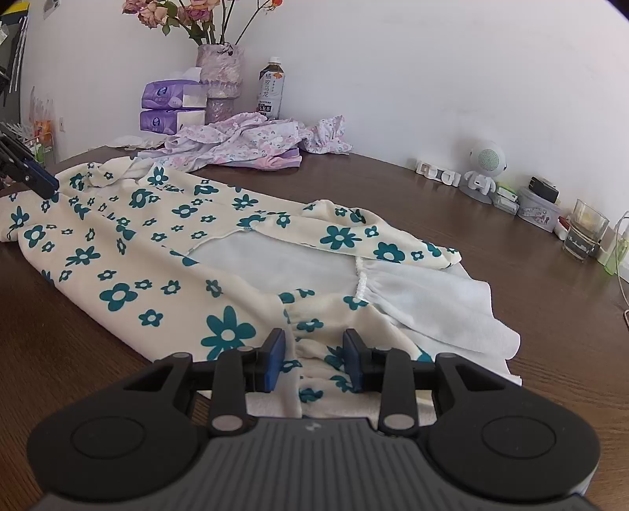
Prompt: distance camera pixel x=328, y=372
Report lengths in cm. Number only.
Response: 12.9

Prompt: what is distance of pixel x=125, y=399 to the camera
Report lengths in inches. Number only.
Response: 2.2

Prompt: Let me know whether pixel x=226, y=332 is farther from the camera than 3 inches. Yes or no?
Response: yes

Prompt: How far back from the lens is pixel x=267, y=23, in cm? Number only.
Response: 56.1

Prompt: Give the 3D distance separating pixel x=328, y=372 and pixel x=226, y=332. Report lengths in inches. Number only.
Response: 2.2

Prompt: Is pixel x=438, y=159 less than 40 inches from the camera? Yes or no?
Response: yes

